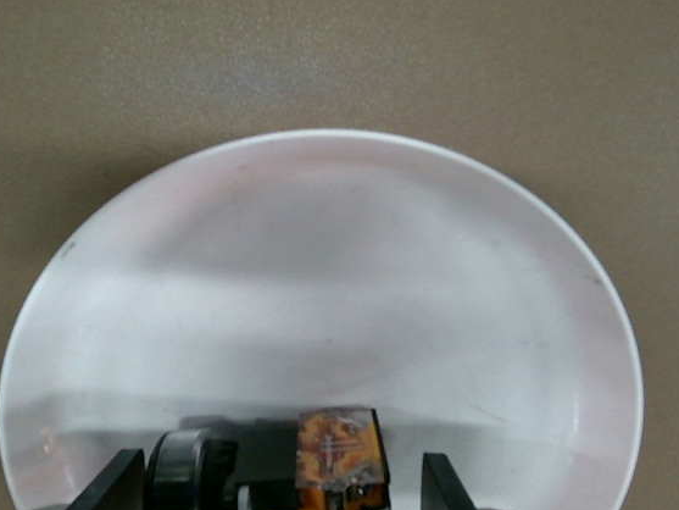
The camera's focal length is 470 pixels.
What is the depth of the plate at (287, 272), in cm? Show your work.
Real size ≈ 16.9 cm
Opposite edges: (6, 356), (636, 356)
Apparent size = 636 − 6 = 630 px
Depth = focal length × real size / apparent size = 470 × 16.9 / 630 = 12.6 cm
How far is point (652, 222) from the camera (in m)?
0.138
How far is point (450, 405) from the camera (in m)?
0.151
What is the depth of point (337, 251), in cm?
13.6
